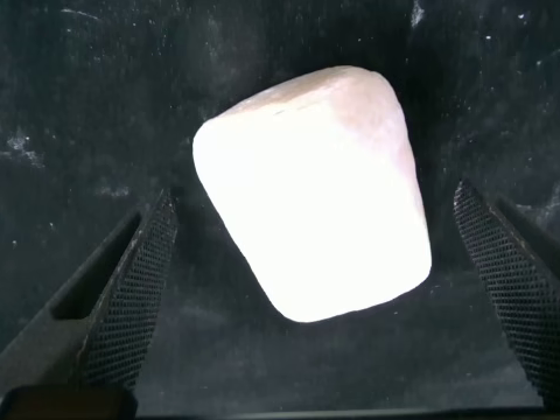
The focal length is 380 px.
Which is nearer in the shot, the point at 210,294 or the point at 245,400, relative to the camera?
the point at 210,294

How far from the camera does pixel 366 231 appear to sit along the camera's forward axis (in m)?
0.108

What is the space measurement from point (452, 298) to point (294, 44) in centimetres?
13.3

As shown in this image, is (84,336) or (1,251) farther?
(1,251)

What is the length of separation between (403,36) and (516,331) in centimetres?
8.3

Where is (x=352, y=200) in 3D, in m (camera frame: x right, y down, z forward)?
(0.020, -0.003, 0.102)

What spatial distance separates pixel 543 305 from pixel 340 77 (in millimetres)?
69

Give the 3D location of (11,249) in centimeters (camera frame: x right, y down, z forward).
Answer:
(-9.4, 1.4, 13.2)

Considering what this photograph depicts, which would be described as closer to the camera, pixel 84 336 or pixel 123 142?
pixel 84 336

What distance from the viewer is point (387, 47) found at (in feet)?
0.348

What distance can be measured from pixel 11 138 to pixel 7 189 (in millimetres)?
19

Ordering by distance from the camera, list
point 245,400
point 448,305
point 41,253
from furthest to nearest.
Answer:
point 245,400 → point 448,305 → point 41,253

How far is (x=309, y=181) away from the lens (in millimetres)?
99

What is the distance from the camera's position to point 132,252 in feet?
0.297

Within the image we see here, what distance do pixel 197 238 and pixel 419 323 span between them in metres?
0.115

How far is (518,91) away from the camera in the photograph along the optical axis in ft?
0.385

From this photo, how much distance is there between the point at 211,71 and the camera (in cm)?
10.5

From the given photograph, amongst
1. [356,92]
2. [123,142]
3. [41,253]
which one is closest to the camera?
[356,92]

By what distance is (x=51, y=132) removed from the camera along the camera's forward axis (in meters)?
0.111

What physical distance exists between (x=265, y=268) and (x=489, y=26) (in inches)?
3.75

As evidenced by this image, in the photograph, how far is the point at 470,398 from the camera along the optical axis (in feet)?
0.747

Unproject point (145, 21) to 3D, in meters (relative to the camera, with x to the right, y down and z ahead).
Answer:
(-0.035, -0.048, 0.096)

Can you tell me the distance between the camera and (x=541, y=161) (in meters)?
0.133
